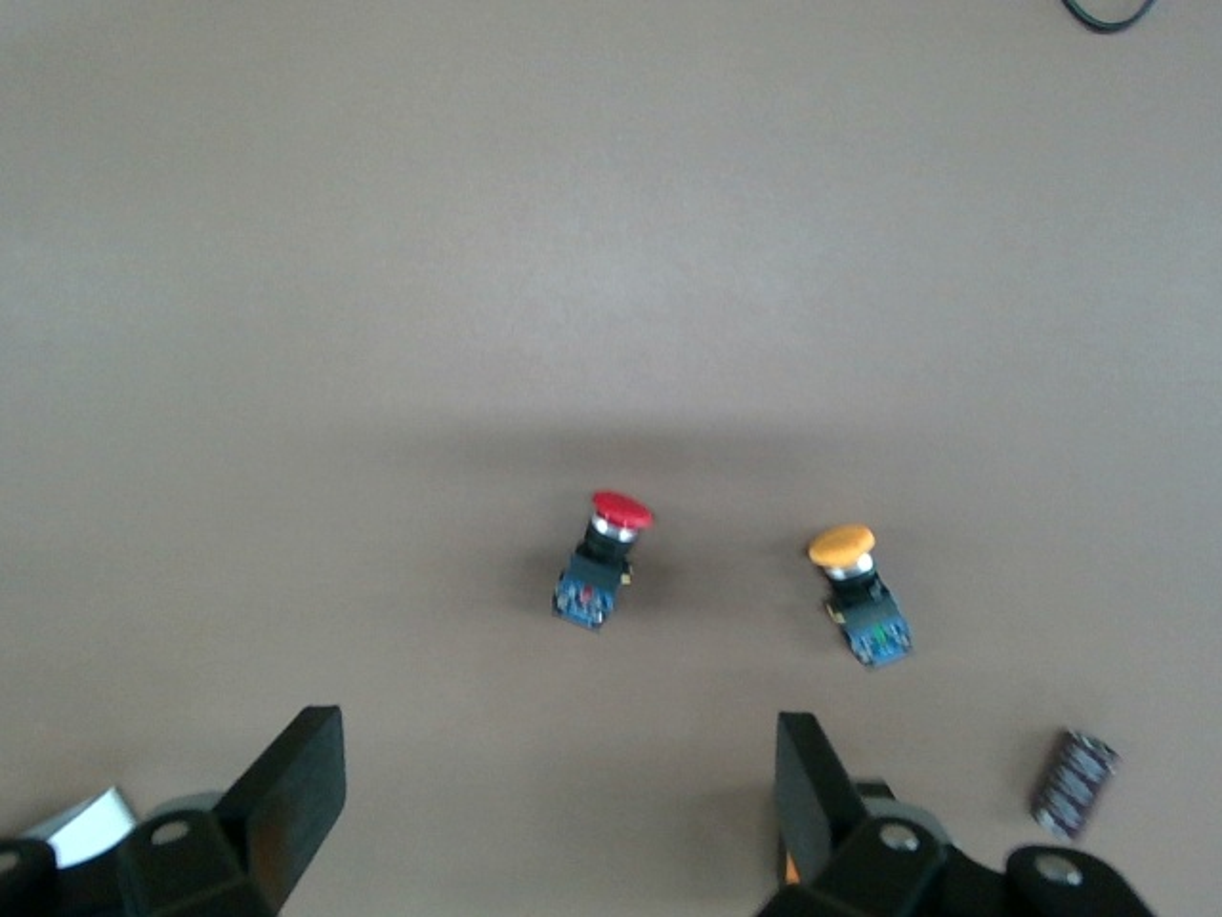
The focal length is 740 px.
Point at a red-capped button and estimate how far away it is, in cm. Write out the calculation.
Pixel: (621, 511)
Endpoints: (594, 498), (647, 524)
Size in the image = sqrt((647 - 594)^2 + (524 - 498)^2) = 59 px
Actual size ≈ 3.6 cm
Depth = focal length * actual size / size in the image = 740 * 3.6 / 59 = 45.2 cm
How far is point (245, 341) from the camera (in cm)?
45.7
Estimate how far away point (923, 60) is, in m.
0.42
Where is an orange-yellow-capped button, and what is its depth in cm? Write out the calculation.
Pixel: (837, 549)
Endpoints: (808, 553), (875, 540)
Size in the image = sqrt((875 - 808)^2 + (553 - 540)^2) = 68 px
Actual size ≈ 4.0 cm
Depth = focal length * actual size / size in the image = 740 * 4.0 / 68 = 43.5 cm
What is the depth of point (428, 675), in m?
0.49
